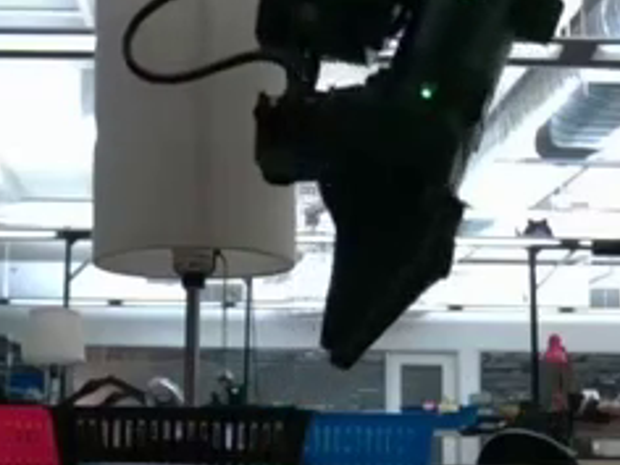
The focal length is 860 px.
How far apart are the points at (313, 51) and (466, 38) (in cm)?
8.4
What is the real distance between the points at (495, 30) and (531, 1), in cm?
2.6
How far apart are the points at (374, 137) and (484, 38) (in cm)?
12.1
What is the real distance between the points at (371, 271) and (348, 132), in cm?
7.4
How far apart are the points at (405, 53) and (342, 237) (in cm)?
10.8
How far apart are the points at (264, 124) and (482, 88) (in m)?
0.110
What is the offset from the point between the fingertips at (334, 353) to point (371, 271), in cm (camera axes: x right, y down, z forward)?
1.3, -3.8, -3.0
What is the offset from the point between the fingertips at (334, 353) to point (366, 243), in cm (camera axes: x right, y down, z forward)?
1.1, -5.2, -2.6
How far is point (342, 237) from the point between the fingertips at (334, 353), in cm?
6.2
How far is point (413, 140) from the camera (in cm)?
35.2
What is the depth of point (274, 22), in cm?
46.3
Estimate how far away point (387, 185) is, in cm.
39.1
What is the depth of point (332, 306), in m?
0.413
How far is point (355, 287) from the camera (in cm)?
40.9
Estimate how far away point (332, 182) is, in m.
0.396
